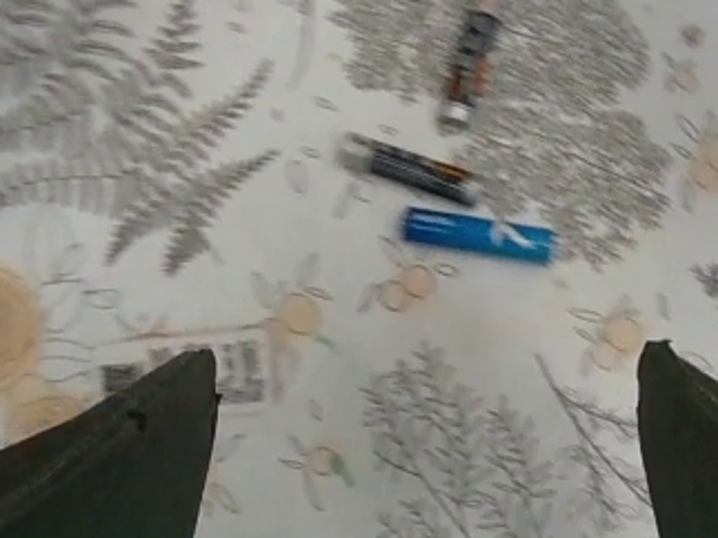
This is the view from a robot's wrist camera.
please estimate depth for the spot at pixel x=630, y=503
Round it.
24 cm
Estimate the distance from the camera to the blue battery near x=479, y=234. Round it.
25 cm
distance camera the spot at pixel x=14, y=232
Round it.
28 cm
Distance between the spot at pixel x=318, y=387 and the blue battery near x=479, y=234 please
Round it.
6 cm
